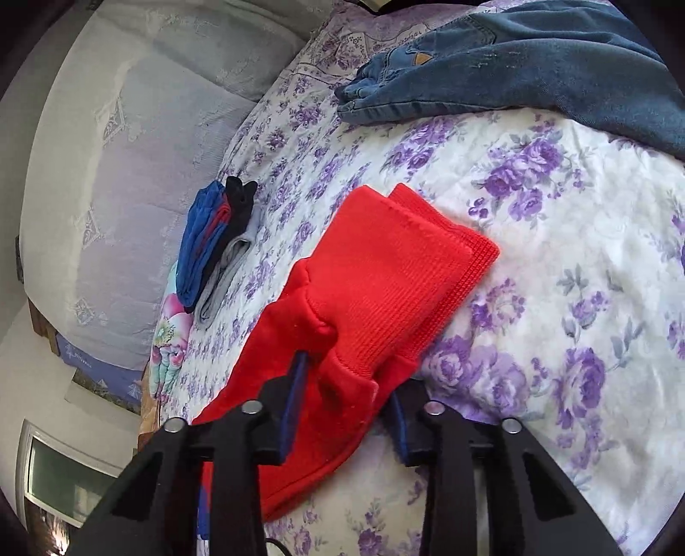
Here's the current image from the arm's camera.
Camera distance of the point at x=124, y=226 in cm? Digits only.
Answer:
71.3
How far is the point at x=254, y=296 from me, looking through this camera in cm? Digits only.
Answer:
32.6
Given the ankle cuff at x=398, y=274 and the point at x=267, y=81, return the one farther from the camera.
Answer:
point at x=267, y=81
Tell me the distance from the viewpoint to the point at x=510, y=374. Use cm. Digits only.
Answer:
6.6
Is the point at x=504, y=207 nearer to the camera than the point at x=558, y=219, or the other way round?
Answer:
point at x=558, y=219
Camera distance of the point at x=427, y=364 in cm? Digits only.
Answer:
9.1
